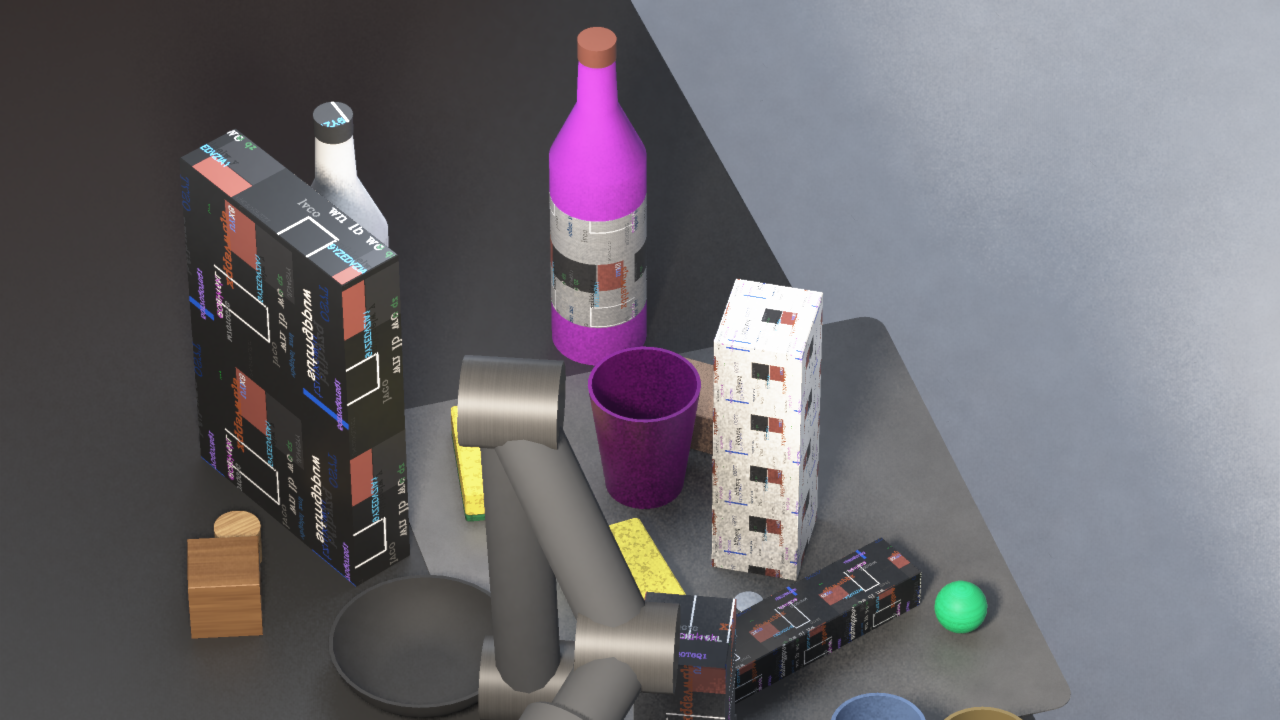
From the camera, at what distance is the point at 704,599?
397.0 centimetres

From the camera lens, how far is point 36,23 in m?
4.807

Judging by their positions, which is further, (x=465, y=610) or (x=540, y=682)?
(x=465, y=610)

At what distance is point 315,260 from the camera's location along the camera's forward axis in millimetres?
4107

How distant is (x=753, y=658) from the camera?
4.178 metres

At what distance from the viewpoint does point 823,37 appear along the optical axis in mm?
5806

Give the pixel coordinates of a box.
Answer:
(297, 355)

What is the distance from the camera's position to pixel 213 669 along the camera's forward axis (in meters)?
4.223

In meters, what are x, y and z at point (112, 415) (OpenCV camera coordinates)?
(-0.416, 0.044, 4.435)

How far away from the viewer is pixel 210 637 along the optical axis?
4247mm

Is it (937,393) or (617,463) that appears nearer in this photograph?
(617,463)

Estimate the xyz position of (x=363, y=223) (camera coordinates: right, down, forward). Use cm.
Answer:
(-21.1, -10.4, 428.3)

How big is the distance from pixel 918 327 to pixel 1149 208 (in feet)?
0.973

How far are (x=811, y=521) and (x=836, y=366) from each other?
0.198 m

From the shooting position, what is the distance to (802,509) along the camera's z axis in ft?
13.985

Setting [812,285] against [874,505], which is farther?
[812,285]

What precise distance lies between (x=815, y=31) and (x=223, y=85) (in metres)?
1.200

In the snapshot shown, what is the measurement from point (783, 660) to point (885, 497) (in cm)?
21.7

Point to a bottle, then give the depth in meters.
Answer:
(598, 215), 4.374 meters
